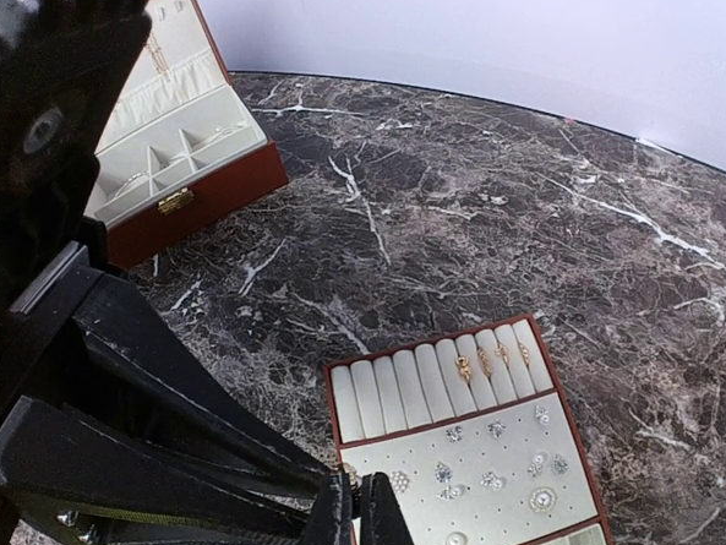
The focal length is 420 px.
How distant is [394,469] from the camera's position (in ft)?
0.789

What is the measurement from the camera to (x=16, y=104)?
0.033 m

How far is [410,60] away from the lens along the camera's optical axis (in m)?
0.529

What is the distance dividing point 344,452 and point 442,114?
39.8cm

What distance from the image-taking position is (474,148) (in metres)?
0.435

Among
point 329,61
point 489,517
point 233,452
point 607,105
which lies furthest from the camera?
point 329,61

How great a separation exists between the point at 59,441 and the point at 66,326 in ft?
0.094

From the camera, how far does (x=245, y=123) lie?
0.527 meters

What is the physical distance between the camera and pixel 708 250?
0.314 m

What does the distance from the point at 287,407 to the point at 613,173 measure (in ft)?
1.296

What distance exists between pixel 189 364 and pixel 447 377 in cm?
21.0

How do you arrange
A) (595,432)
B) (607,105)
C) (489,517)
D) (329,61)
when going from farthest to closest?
1. (329,61)
2. (607,105)
3. (595,432)
4. (489,517)

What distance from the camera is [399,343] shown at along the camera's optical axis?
317 millimetres

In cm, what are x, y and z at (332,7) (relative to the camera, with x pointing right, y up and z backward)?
(-4.1, 37.2, -51.1)

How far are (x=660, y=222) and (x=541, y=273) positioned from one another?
153 millimetres

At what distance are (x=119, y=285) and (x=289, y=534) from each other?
75 millimetres

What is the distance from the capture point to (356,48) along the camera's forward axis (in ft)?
1.807

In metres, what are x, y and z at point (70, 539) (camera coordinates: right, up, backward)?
(-0.076, -0.070, -0.075)

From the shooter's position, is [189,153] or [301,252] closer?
[301,252]

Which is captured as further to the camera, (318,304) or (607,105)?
(607,105)

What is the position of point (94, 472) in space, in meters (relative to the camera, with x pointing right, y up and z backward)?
(-0.051, -0.038, -0.062)

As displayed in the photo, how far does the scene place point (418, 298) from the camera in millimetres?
338
